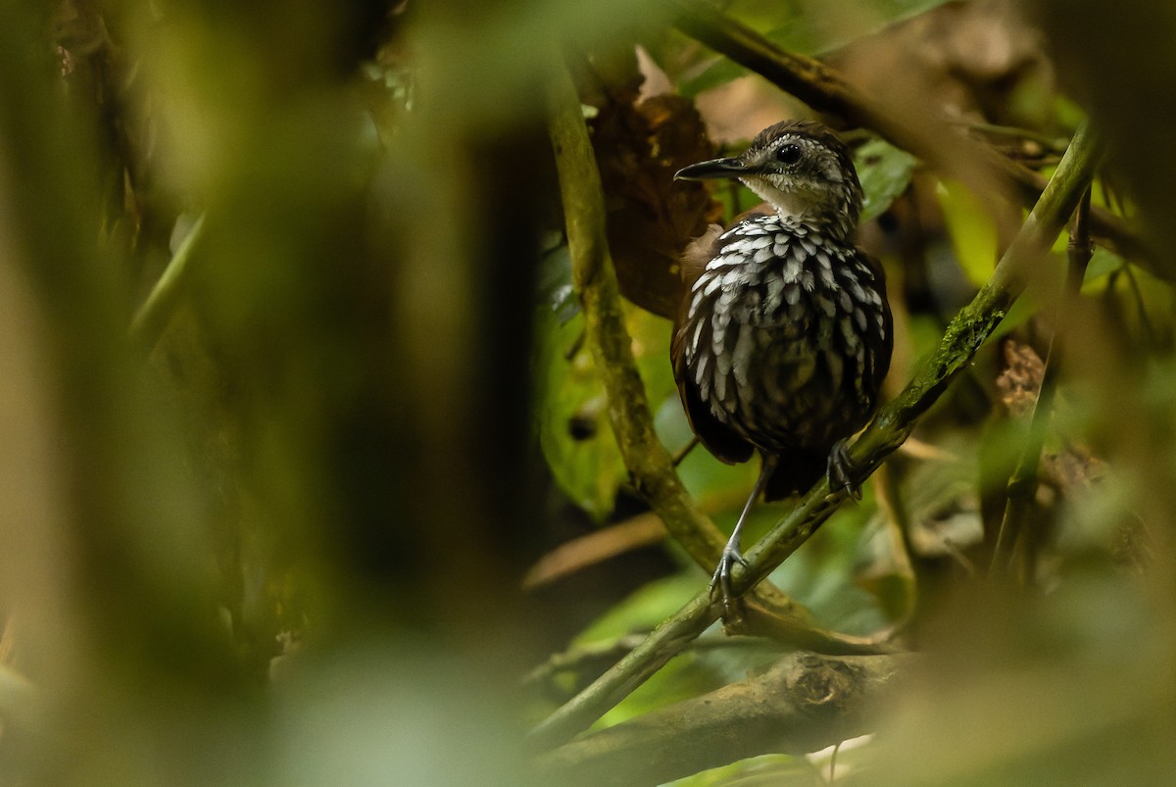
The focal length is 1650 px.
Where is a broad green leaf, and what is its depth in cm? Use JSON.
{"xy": [575, 417], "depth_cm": 52.8}
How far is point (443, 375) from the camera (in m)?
0.285
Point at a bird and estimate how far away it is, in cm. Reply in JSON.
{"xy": [783, 321], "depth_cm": 43.1}
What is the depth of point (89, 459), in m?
0.265
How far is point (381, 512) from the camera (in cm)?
27.8
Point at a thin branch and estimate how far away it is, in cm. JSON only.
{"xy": [860, 452], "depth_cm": 39.1}
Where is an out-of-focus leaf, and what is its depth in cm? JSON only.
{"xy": [651, 191], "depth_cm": 44.1}
